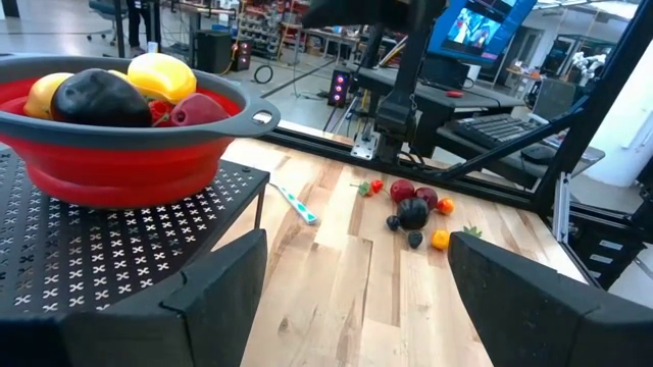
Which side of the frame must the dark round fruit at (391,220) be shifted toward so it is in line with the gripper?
Left.

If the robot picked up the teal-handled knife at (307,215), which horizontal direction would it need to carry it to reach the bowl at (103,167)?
Left.

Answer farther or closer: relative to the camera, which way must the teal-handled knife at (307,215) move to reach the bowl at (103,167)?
Closer.

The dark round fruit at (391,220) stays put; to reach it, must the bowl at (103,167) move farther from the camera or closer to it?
Farther.

